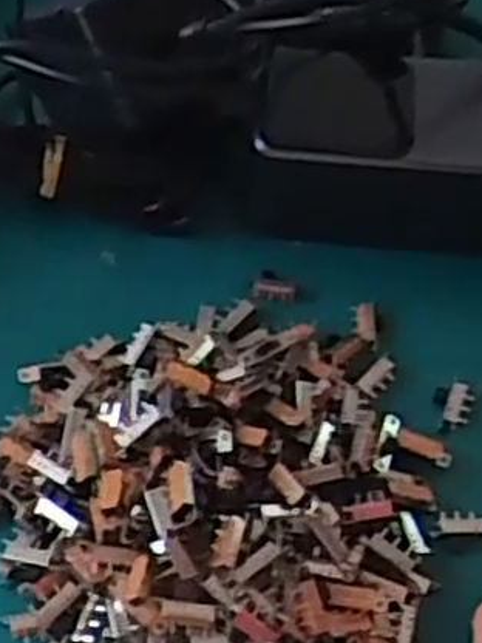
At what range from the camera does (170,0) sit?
366mm

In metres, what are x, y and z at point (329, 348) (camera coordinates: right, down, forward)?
(0.032, 0.010, 0.375)

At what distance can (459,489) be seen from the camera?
35.2 centimetres

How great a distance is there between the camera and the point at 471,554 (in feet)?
1.119

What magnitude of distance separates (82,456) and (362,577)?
3.82 inches

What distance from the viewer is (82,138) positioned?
0.394m

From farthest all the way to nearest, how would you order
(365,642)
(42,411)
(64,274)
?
1. (64,274)
2. (42,411)
3. (365,642)

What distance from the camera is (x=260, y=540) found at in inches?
12.35

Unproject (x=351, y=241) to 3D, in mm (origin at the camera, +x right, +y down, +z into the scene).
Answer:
(43, -31, 410)

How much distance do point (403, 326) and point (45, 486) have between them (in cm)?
14.5

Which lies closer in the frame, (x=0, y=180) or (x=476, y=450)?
(x=476, y=450)

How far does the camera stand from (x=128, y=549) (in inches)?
12.33

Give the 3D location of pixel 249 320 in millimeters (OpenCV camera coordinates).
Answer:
(3, 0, 384)

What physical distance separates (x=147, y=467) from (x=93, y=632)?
5.4 cm

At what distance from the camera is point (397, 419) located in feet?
1.172

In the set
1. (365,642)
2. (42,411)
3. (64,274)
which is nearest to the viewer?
(365,642)

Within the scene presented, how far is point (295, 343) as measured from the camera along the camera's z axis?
370mm

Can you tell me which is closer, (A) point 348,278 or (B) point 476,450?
(B) point 476,450

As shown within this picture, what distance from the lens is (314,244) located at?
407 mm

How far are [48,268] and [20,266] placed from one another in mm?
11

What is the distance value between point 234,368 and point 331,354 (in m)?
0.038

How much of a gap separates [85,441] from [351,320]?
0.114m
